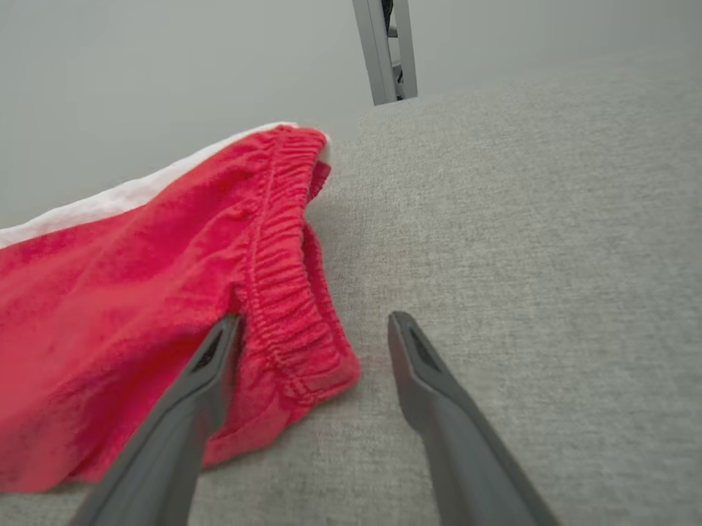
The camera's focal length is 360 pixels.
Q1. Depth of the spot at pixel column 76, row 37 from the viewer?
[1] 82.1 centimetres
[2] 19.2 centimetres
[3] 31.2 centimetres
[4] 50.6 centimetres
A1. 4

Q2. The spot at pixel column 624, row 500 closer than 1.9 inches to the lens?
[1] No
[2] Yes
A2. 1

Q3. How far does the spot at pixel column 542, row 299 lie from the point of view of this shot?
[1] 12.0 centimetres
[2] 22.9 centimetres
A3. 1

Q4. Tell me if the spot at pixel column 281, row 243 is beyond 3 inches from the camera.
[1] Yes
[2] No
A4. 1

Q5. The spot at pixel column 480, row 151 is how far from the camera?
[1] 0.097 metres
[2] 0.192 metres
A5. 2

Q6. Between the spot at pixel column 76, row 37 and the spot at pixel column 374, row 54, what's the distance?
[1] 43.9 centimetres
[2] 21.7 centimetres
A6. 1

